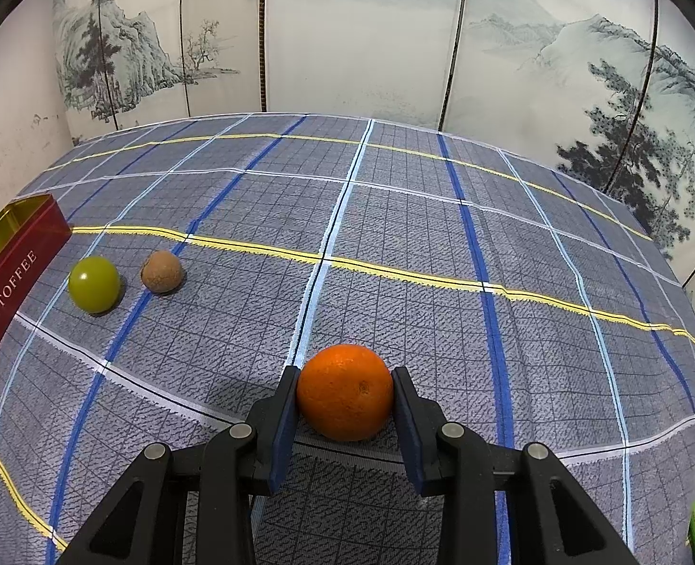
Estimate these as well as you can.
From the camera, how far is the surface at x=223, y=294?
Answer: ~15.9 centimeters.
Say the depth of the surface at x=448, y=101.
Answer: ~62.5 centimeters.
Give me the direct distance from the surface at x=223, y=294 to the surface at x=445, y=283.
Answer: ~13.3 centimeters.
depth from camera for the surface at x=357, y=497
Answer: ~9.3 centimeters.
From where this photo was taken, how far away is the surface at x=445, y=283?
Answer: ~17.6 centimeters.
What's the camera's distance to the surface at x=511, y=182?
Answer: ~30.9 centimeters.
